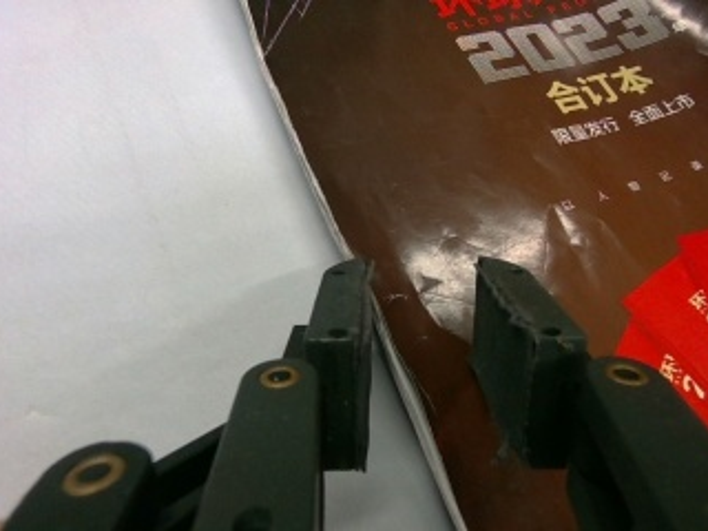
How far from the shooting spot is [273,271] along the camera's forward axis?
11.8cm

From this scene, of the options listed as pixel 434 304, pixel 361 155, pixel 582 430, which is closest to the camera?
pixel 582 430

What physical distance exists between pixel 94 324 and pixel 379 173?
0.074 metres

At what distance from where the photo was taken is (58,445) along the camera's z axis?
0.096 meters

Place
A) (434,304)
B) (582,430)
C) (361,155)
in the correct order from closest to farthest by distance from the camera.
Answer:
(582,430), (434,304), (361,155)

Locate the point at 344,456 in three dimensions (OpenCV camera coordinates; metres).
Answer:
(-0.001, 0.028, 0.071)

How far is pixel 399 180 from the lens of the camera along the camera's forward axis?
122 mm

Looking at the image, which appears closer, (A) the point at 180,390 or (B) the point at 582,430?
(B) the point at 582,430

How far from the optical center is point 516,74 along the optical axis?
0.153 metres

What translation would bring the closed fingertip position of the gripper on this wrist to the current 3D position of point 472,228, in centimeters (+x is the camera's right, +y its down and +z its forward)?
(1.2, -1.6, 0.3)

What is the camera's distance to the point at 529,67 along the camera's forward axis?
15.6 centimetres

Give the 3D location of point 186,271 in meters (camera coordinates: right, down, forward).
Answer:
(-0.039, 0.001, 0.116)

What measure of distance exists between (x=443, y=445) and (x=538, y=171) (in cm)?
8.0

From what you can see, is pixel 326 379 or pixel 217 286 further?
pixel 217 286

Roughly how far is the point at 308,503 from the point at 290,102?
11.0 centimetres

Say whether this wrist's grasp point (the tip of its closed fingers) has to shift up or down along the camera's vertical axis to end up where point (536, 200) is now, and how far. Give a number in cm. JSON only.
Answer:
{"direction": "up", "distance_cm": 2.5}

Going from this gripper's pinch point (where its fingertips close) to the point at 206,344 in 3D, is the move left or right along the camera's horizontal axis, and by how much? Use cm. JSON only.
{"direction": "left", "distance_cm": 4.9}

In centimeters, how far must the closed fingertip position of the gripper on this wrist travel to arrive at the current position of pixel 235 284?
4.5

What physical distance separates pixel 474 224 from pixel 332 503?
70 mm

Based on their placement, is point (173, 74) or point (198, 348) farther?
point (173, 74)

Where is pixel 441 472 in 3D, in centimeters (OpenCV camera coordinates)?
(1.6, 3.8, 8.7)

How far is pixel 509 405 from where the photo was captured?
0.076 meters

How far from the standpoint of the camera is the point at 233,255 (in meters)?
0.119

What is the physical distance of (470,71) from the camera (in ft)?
0.495

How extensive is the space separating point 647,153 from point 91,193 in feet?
0.515

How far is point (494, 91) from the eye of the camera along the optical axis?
0.482 feet

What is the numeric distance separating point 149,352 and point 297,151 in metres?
0.059
